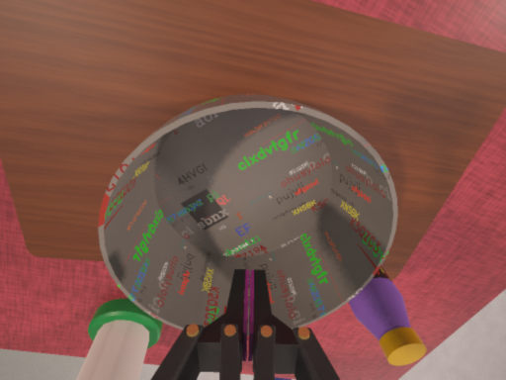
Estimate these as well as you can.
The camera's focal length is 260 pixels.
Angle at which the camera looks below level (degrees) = 60
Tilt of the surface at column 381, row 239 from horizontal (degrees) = 88
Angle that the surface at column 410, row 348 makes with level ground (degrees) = 1
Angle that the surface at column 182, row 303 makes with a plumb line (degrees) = 4
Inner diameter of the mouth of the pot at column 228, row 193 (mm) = 201
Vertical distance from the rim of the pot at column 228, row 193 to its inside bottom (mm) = 90
